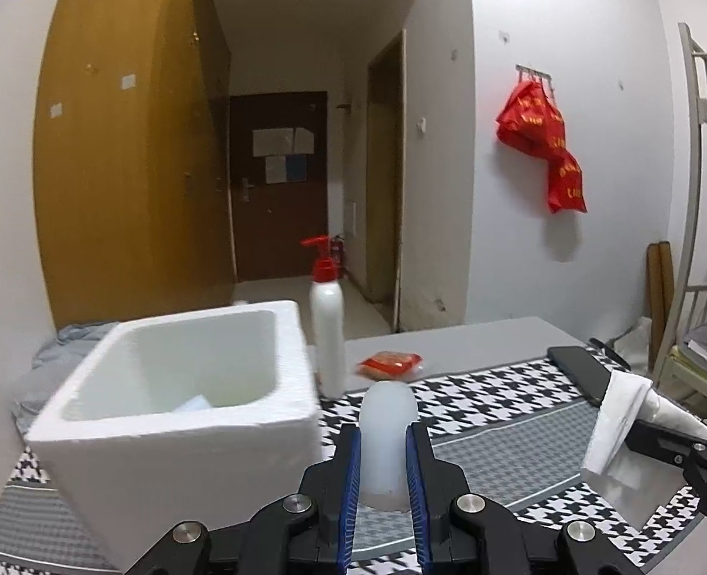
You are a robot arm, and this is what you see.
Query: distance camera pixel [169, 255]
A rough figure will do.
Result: The depth is 149 cm.
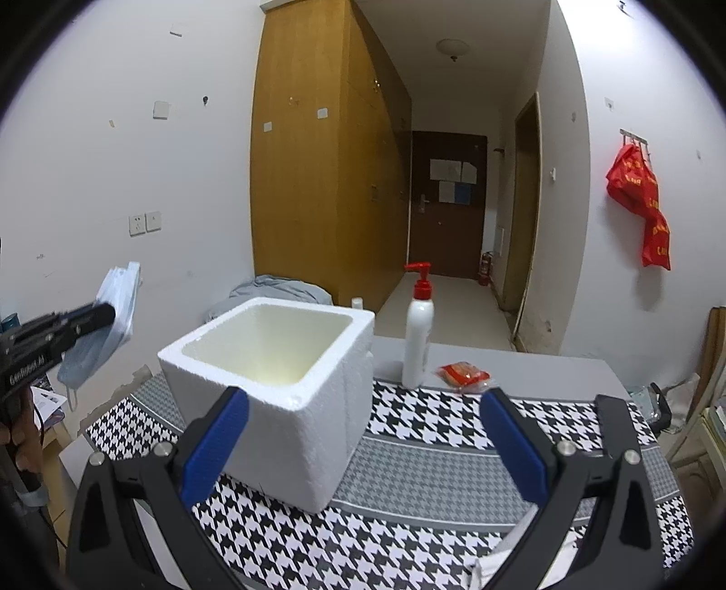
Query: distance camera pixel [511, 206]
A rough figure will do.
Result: The depth is 244 cm.
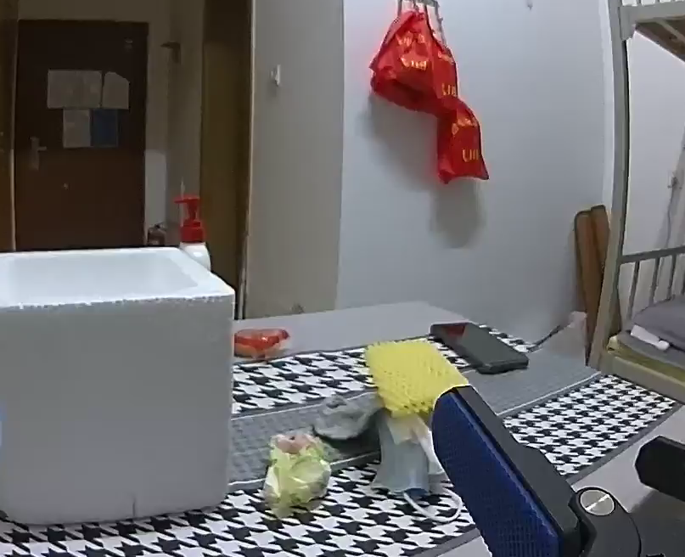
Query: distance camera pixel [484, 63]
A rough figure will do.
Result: The depth is 190 cm.
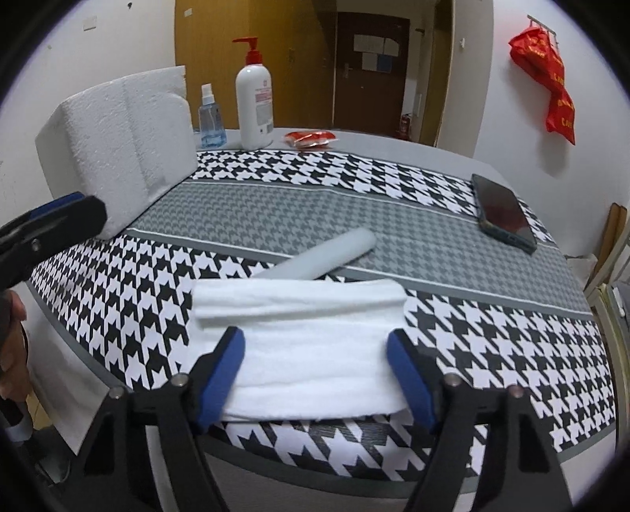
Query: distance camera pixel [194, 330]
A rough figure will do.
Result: The depth is 12 cm.
